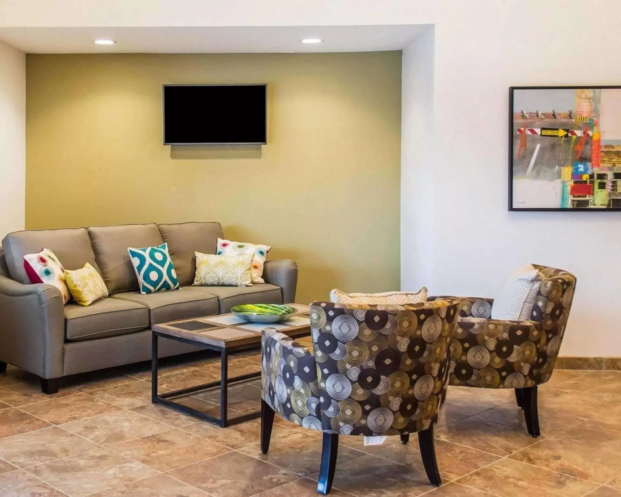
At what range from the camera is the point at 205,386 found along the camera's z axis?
4.28 metres

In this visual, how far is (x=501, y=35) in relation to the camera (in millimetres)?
4777

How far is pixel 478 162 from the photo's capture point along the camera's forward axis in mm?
4859

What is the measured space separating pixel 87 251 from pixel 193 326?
1449 mm

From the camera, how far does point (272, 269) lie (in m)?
5.58

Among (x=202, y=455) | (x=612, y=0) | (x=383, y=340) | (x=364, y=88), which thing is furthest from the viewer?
(x=364, y=88)

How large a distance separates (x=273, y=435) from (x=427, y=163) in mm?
2449

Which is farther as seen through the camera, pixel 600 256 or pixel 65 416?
pixel 600 256

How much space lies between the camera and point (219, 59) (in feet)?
19.3

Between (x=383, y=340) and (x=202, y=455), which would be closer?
(x=383, y=340)

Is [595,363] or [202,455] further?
[595,363]

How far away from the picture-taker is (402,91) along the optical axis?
5.88 m

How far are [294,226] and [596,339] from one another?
2584mm

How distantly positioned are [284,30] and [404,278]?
2.24 meters

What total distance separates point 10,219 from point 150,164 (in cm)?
121

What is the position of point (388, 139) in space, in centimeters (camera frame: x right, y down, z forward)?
(67, -94, 596)

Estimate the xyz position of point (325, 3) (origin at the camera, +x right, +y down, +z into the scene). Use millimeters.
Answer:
(108, -1724, 4875)

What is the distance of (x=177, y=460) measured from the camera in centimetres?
314

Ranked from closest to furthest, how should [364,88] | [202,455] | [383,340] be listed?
[383,340] → [202,455] → [364,88]

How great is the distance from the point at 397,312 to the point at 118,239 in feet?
10.4

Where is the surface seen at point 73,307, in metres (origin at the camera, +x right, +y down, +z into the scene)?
(-1.52, 0.38, 4.43)

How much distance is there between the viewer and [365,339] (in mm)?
2605

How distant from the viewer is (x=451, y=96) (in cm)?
484
